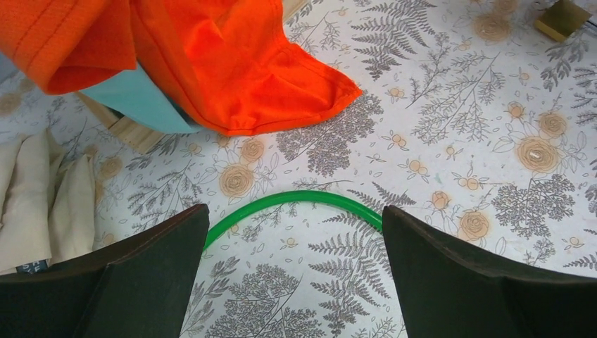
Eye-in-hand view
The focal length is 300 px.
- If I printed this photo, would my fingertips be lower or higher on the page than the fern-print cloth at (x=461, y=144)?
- lower
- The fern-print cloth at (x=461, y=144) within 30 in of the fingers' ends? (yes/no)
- yes
